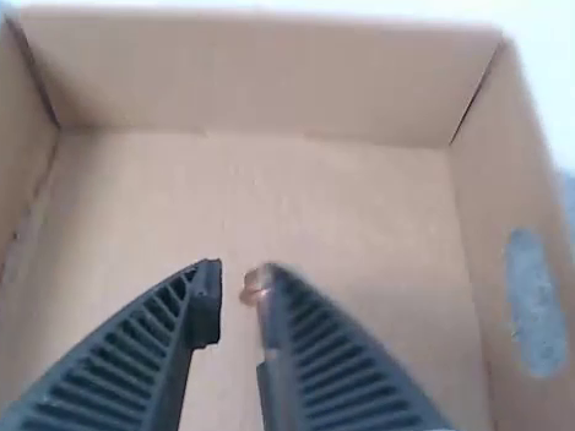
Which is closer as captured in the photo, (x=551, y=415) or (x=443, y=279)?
(x=551, y=415)

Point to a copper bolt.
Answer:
(253,284)

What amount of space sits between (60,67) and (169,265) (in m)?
0.092

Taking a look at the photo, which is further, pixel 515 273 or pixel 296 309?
pixel 515 273

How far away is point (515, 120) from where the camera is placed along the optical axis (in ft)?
0.662

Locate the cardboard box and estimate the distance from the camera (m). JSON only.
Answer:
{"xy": [256, 75], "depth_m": 0.225}

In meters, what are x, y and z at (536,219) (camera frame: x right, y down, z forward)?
(0.082, 0.001, 0.188)

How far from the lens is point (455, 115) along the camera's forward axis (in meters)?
0.242

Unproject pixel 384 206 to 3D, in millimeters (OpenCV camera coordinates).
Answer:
(42, -4, 243)

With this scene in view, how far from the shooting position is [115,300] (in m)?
0.212

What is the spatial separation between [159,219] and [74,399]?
0.145 m

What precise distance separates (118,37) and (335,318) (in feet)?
0.504

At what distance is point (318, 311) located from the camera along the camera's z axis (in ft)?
0.363

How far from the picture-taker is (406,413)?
0.283 ft

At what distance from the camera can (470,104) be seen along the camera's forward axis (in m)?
0.238

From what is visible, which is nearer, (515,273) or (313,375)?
(313,375)

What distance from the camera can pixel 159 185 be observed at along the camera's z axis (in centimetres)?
23.8

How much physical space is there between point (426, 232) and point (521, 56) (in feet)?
0.260

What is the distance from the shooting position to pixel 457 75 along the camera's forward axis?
22.2 centimetres
